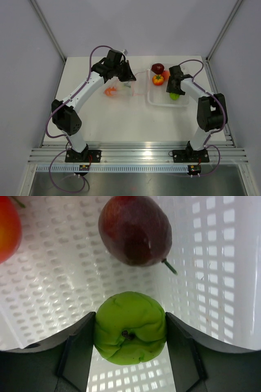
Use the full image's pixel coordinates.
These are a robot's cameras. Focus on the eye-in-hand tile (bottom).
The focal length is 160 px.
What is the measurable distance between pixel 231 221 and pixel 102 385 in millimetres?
220

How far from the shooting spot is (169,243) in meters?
0.131

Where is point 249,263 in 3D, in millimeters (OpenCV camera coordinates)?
(71, -20, 96)

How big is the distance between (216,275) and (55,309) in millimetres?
172

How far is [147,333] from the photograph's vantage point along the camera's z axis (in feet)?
0.385

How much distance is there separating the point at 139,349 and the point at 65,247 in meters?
0.127

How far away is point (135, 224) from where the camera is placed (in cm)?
11.4

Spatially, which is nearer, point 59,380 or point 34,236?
point 59,380

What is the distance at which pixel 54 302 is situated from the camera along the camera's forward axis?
0.185 m

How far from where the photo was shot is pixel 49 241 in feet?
0.534

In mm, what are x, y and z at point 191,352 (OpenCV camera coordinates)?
(31, 29, 81)

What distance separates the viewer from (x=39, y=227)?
0.158m

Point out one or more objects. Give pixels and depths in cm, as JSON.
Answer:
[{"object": "white perforated tray", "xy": [203, 257], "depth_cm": 12.5}, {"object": "green toy fruit", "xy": [130, 326], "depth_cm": 11.6}]

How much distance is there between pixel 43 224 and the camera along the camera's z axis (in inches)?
6.19

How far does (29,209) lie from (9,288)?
86 millimetres

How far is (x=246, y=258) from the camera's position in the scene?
0.315 feet

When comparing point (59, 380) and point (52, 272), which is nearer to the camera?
point (59, 380)
